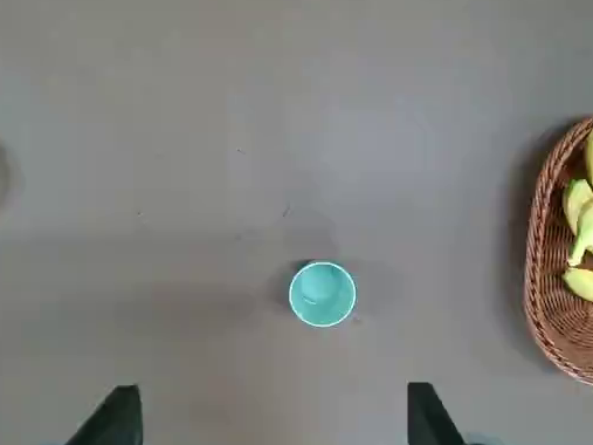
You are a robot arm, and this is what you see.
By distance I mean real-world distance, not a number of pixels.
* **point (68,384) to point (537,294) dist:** 63.0cm
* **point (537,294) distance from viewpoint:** 55.1cm
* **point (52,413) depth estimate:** 62.5cm
